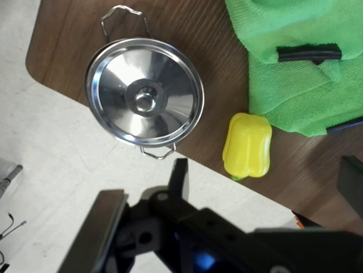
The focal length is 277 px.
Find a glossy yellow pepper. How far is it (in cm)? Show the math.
Location: (247, 146)
Edges: (244, 177), (249, 114)
Apparent span = sqrt((249 - 244)^2 + (177 - 114)^2) = 63 px
Real span ≈ 6.0 cm
Distance = focal length * real span / apparent span = 277 * 6.0 / 63 = 26.4 cm
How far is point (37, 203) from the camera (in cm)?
132.4
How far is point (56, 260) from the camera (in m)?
1.59
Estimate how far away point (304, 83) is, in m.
0.25
